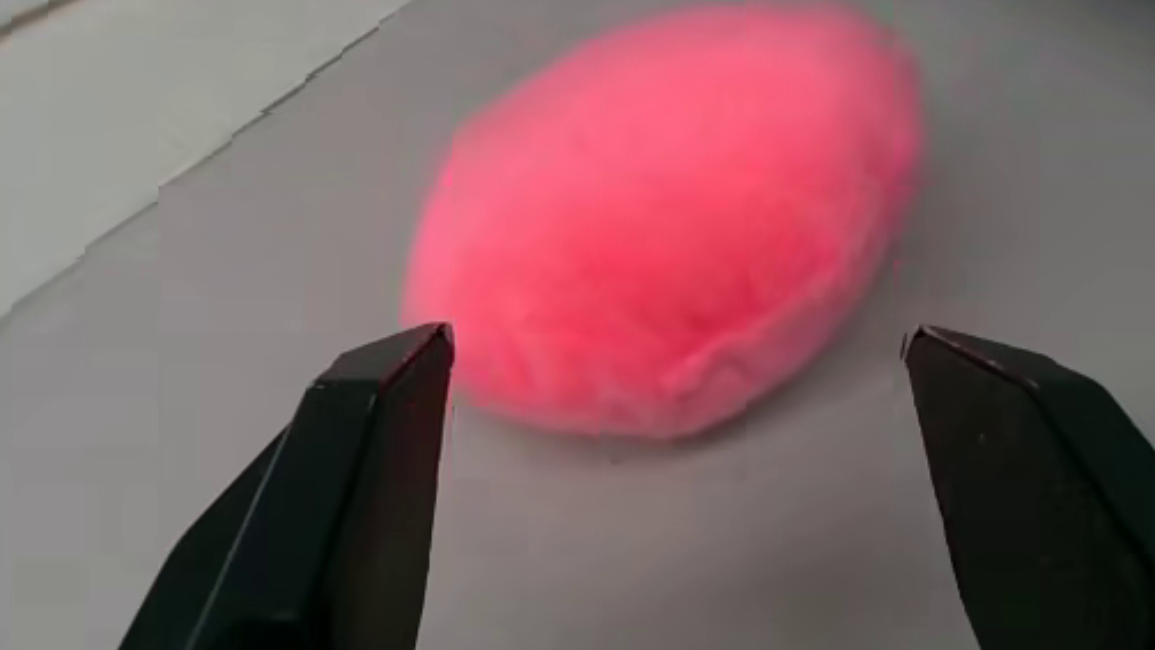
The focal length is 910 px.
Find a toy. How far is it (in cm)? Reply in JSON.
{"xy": [662, 221], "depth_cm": 13.6}
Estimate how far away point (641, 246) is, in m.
0.14
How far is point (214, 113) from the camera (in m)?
0.23
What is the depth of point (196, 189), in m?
0.22
